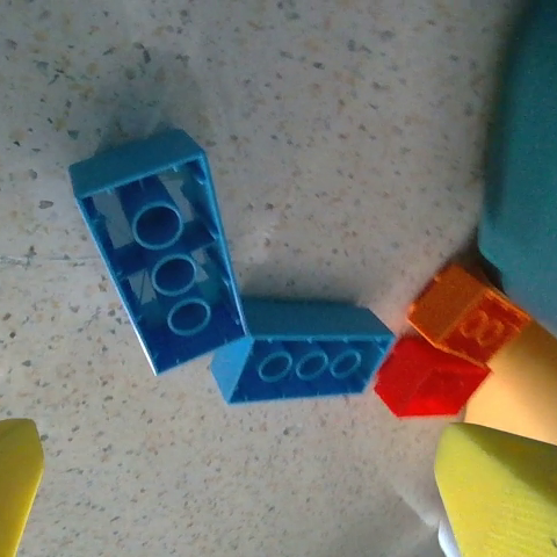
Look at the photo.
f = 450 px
If the orange lego at 464,316 and the blue brick at 144,194 were swept leftward together in the camera's view, which of the blue brick at 144,194 or the orange lego at 464,316 would be at the back, liable to be bumped from behind?
[A] the orange lego
[B] the blue brick

A

Would sliding the orange lego at 464,316 a little rightward in the image bring it nearer to the blue brick at 144,194?
[A] no
[B] yes

A

Reading the photo as a north-up map, which of the orange lego at 464,316 or the blue brick at 144,194 would you reach first when walking in from its northern edge?
[A] the blue brick
[B] the orange lego

A

If the two were slid sideways, each keeping its distance from the camera, until they overlapped in the picture, which of the orange lego at 464,316 or the blue brick at 144,194 would be on top?
[A] the blue brick
[B] the orange lego

A

In top-left-origin pixel coordinates, would checking whether the y of the orange lego at 464,316 is below the y of the blue brick at 144,194 numerically return true?
[A] yes
[B] no

B

